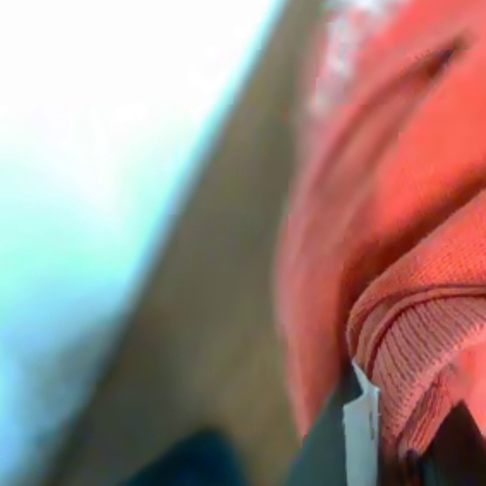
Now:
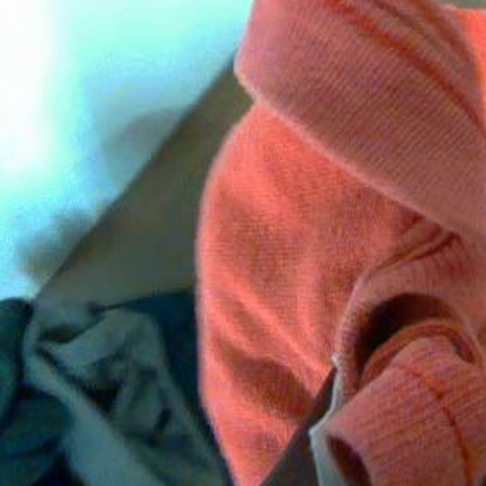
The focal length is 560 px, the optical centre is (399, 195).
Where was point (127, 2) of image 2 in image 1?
[76, 237]
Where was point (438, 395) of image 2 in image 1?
on the gripper
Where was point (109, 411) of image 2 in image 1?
out of view
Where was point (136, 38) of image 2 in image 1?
[86, 260]
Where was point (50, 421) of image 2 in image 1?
out of view
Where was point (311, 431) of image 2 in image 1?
on the gripper
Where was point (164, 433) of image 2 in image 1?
out of view
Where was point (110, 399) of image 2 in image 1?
out of view
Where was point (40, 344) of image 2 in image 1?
out of view
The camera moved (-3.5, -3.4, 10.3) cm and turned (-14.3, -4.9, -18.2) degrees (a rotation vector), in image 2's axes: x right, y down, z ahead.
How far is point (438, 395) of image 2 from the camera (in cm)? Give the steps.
Same point in image 1: it moves with the camera, so can't triangulate
Estimated depth ~ 6.7 cm
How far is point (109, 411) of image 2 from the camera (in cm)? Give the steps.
Same point in image 1: out of view, so can't triangulate
Estimated depth ~ 29.5 cm
